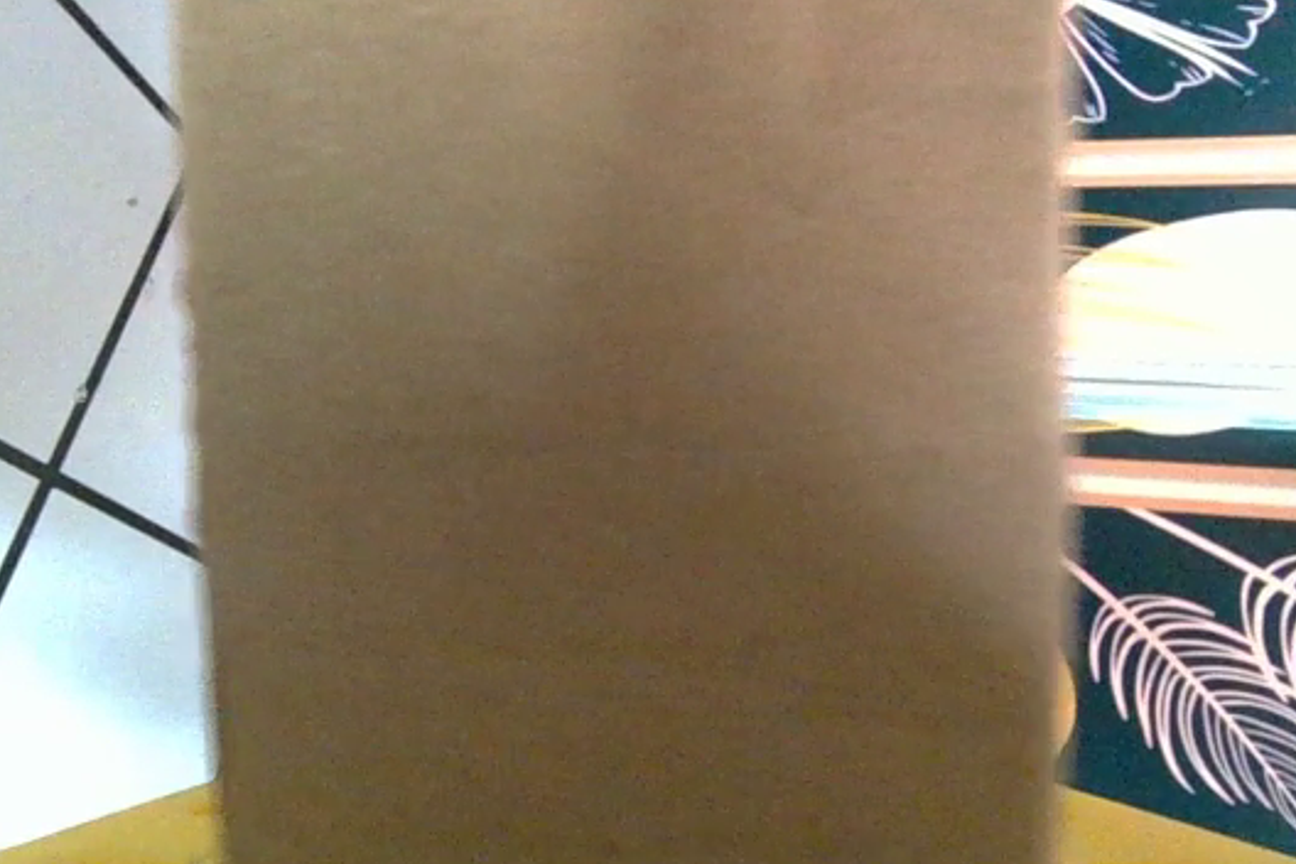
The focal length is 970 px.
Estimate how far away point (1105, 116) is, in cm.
57.8
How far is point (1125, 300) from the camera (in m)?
0.734
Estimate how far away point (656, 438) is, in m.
0.055
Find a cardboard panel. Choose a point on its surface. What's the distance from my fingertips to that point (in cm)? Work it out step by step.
Where the fingertips would meet: at (616, 788), depth ~ 9.4 cm
Cardboard panel: at (607, 430), depth ~ 5.5 cm
Forward = object depth - fingertip depth = 5.5 - 9.4 = -3.9 cm
Right of the fingertips ~ -0.1 cm
Down from the fingertips ~ -3.4 cm
Distance = sqrt(forward**2 + right**2 + down**2) = sqrt((-3.9)**2 + (-0.1)**2 + (-3.4)**2) = 5.2 cm
